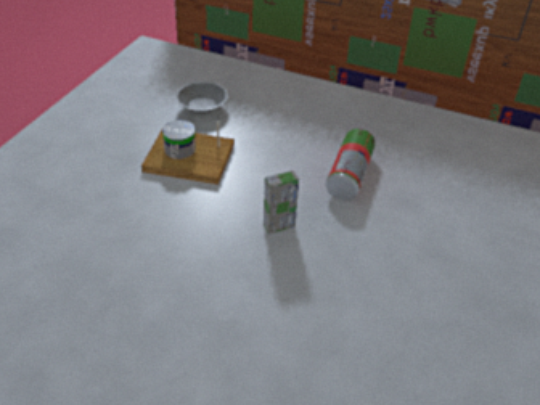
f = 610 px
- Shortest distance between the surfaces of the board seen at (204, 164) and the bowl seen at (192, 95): 50 millimeters
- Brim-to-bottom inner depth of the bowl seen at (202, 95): 22 millimeters
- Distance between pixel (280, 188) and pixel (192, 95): 388 millimeters
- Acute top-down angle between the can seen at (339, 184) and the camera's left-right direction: 71 degrees
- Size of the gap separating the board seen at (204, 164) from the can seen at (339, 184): 172 millimeters
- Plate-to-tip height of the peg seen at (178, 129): 42 millimeters
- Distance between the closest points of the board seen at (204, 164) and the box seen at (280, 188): 115 millimeters
